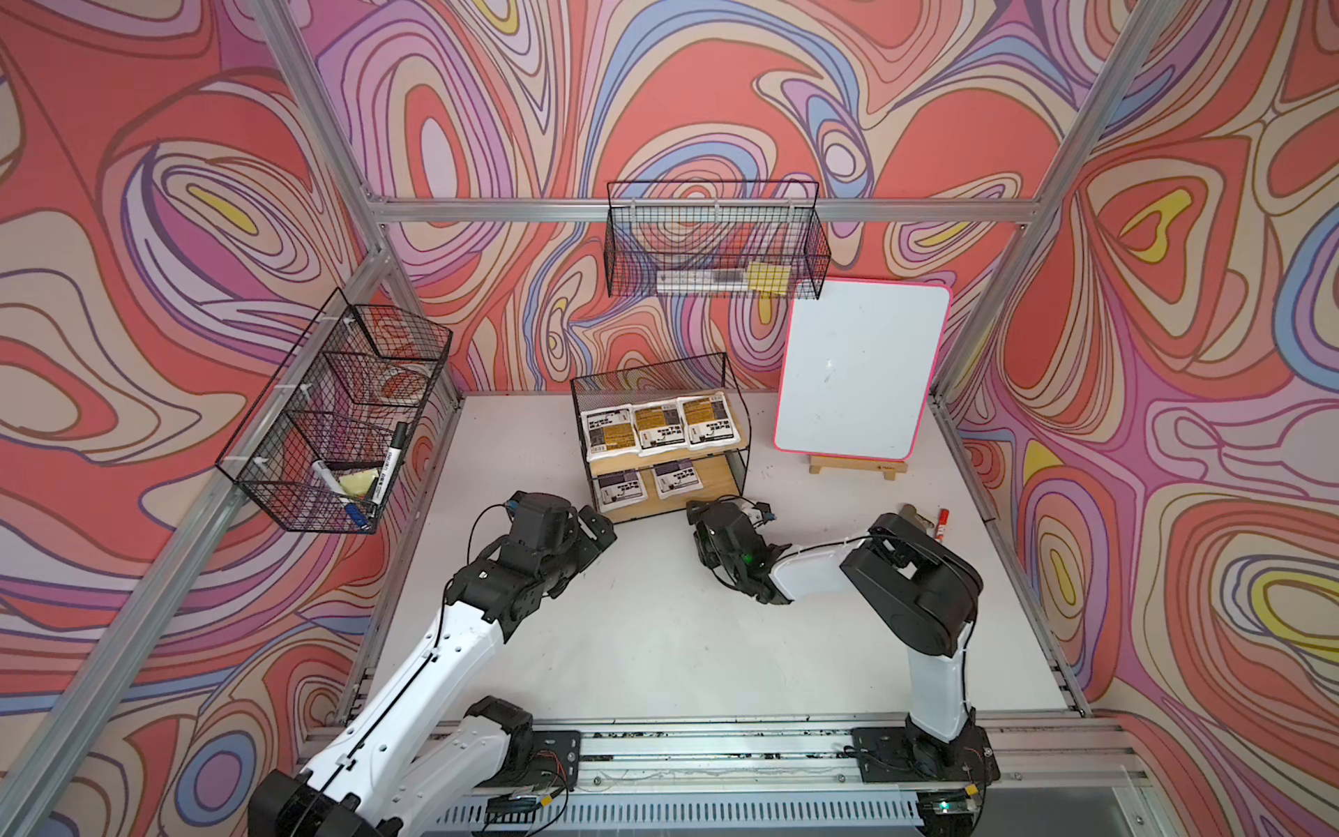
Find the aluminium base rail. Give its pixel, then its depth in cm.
(582, 778), 73.8 cm
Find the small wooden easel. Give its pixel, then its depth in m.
(888, 468), 1.030 m
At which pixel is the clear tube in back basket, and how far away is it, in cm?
(678, 280), 83.1 cm
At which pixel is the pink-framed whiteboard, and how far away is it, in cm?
(861, 358), 95.4 cm
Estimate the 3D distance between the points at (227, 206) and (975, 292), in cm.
126.7
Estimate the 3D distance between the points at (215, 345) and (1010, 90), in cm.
117.5
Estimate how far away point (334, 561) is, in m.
0.845
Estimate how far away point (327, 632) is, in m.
0.821
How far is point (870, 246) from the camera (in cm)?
99.2
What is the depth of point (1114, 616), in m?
0.770
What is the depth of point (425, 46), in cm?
74.7
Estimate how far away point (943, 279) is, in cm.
105.0
